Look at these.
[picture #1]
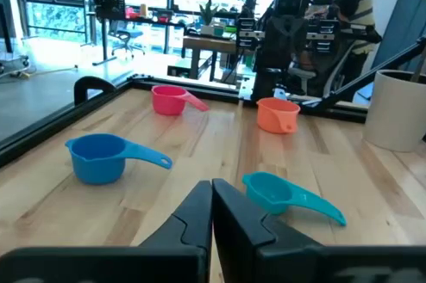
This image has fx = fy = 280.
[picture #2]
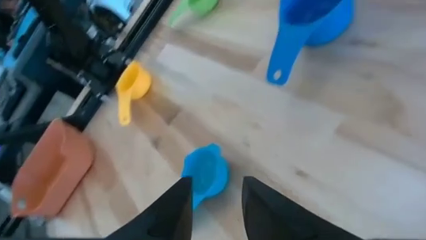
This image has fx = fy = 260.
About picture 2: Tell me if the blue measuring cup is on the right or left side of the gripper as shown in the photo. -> right
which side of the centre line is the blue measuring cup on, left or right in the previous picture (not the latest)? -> left
